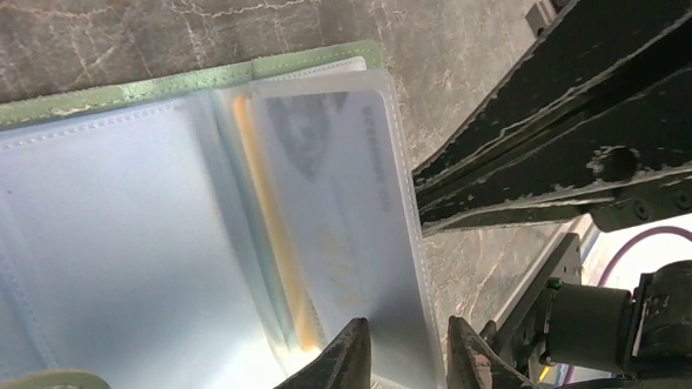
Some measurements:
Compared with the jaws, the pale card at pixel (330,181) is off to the left.
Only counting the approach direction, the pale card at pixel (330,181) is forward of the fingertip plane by 1.8cm.
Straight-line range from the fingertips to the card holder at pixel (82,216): 8.6cm.
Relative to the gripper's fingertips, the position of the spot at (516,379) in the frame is lower.
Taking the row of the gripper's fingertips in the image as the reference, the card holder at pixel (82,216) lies above it.
